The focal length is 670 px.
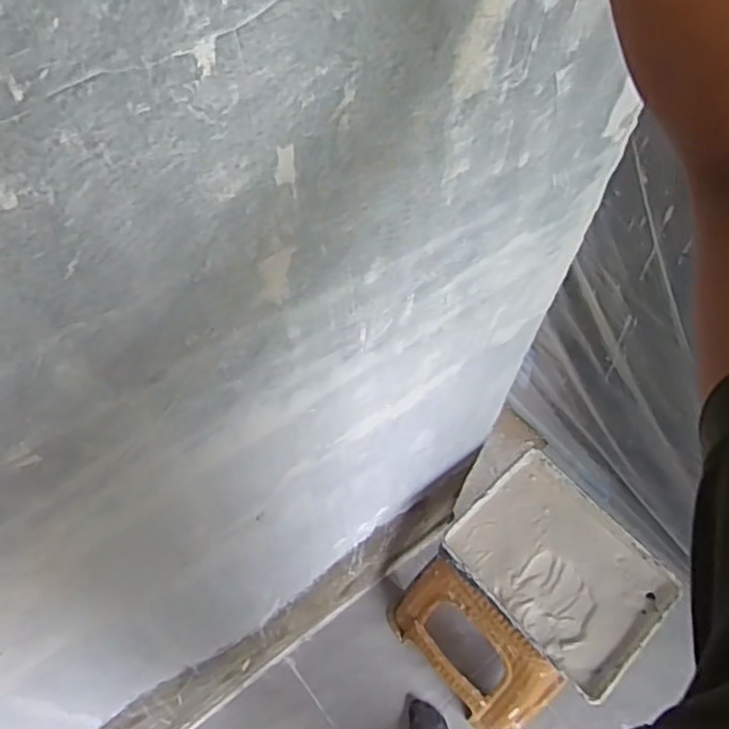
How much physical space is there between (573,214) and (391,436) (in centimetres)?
36.8

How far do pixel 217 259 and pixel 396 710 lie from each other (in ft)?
4.16

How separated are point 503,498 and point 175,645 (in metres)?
0.60

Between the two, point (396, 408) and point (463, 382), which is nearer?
point (396, 408)

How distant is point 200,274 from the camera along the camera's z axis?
0.45 meters

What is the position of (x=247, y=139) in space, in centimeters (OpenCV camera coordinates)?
(-6.9, -13.3, 39.4)

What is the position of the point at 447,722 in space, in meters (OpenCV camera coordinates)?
(0.176, 0.759, 1.414)

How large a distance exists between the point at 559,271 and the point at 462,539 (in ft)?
1.72

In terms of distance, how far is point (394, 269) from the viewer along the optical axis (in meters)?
0.60

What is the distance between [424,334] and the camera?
74.2 centimetres

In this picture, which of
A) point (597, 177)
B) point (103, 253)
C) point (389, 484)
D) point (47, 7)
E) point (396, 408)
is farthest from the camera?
point (389, 484)

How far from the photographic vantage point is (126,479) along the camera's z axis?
1.831 feet

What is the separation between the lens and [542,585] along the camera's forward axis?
3.756 feet

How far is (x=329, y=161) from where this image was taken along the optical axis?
45.4 centimetres

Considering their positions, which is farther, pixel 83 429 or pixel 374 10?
pixel 83 429

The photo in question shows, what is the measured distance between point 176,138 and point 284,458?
0.44 m

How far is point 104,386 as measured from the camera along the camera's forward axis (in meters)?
0.46

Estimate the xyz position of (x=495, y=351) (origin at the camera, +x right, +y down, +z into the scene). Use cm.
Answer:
(18.4, -1.8, 93.7)

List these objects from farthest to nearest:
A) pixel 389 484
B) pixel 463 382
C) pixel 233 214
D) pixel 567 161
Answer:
pixel 389 484 → pixel 463 382 → pixel 567 161 → pixel 233 214

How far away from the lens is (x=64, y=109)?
31.2 cm

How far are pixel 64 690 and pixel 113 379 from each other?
1.755 feet

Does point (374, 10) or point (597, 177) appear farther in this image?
point (597, 177)

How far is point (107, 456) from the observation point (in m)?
0.52
